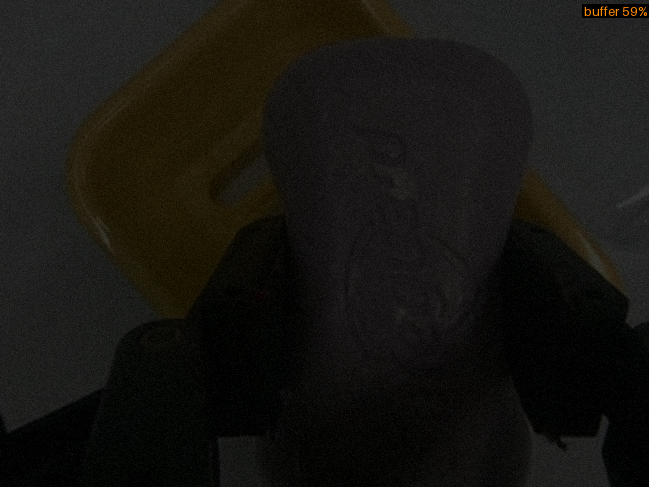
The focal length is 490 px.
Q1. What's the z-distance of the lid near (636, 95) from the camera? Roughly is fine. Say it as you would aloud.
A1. six inches

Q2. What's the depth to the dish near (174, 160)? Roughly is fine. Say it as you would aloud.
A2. six inches

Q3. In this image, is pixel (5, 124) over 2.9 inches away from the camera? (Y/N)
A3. Y

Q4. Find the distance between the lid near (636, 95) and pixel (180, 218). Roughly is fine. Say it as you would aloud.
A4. six inches

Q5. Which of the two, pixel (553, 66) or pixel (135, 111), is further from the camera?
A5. pixel (553, 66)

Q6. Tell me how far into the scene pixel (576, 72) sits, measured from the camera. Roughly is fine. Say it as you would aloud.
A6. six inches

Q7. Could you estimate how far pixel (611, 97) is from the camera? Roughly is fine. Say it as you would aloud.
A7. six inches

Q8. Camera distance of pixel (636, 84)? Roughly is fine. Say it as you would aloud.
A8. six inches

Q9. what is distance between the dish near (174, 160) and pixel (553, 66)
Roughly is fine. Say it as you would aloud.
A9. five inches

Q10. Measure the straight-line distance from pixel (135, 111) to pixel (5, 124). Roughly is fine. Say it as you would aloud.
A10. three inches

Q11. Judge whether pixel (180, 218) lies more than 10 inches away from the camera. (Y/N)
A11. N

